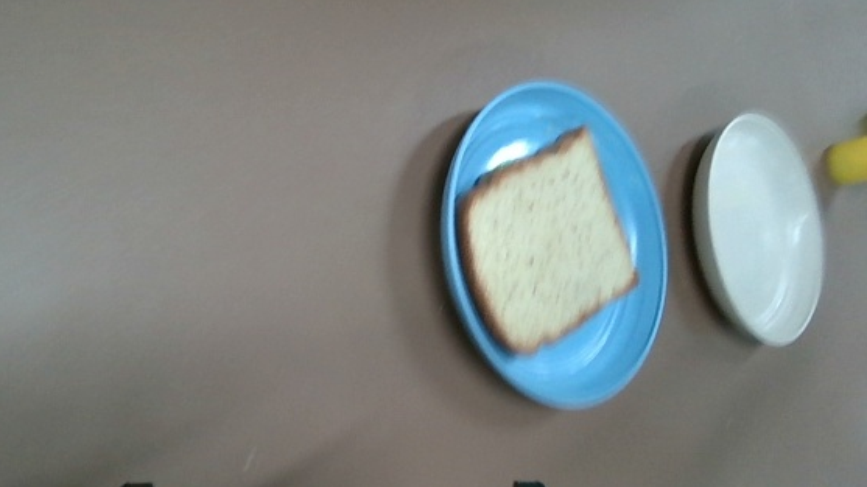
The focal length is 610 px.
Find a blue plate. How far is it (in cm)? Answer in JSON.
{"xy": [584, 367], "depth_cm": 39.6}
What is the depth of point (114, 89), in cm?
26.5
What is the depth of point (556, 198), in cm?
37.3
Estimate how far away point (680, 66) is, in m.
0.530
